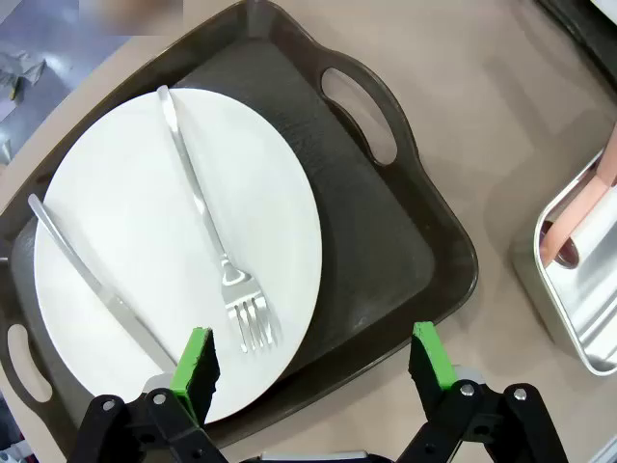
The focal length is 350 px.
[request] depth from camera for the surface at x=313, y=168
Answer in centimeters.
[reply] 24.8 centimeters
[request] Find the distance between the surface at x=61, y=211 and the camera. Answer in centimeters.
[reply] 25.6 centimeters
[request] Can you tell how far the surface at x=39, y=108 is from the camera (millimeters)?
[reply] 1312 millimeters
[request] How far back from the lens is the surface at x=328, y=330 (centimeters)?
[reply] 23.5 centimeters
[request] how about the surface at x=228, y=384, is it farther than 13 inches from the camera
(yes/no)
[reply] no
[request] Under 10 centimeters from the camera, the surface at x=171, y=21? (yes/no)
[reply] no
